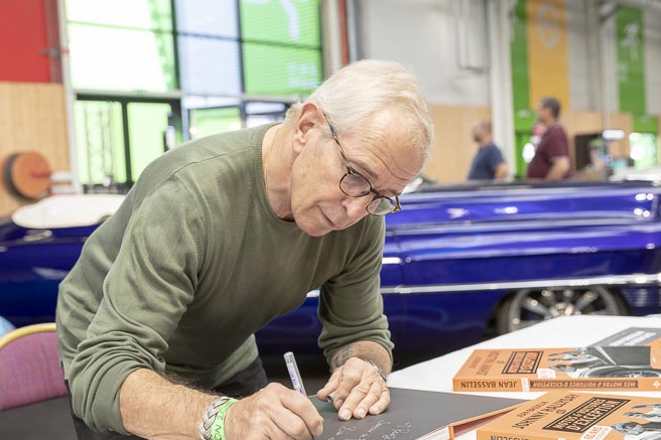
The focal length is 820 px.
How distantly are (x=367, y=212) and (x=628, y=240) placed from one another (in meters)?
2.88

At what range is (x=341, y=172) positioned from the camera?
1411 millimetres

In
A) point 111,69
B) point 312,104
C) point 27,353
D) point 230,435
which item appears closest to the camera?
point 230,435

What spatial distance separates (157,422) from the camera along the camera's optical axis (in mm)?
1261

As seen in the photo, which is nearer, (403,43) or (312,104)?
(312,104)

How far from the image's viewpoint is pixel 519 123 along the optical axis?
16.4m

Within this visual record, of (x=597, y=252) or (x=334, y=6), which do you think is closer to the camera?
(x=597, y=252)

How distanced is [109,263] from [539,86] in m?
16.6

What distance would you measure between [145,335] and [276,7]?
11456 mm

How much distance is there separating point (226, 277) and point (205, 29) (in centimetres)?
1033

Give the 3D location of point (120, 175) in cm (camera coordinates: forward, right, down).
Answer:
(1017, -259, -55)

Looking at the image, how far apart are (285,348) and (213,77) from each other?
8.07 m

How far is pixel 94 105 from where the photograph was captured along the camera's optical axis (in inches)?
393

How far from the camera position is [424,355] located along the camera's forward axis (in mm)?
4207

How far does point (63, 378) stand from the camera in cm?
179

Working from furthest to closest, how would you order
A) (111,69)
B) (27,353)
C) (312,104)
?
(111,69) → (27,353) → (312,104)

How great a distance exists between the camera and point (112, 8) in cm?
1020

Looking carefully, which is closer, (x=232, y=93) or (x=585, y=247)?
(x=585, y=247)

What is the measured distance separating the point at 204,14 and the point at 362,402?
10707mm

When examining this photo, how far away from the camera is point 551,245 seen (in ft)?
13.1

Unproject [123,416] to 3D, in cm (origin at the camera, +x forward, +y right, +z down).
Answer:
(132, -33, 32)

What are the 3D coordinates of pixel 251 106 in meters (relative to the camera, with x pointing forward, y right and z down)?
(11.97, -1.15, -1.65)

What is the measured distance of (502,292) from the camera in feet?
13.0
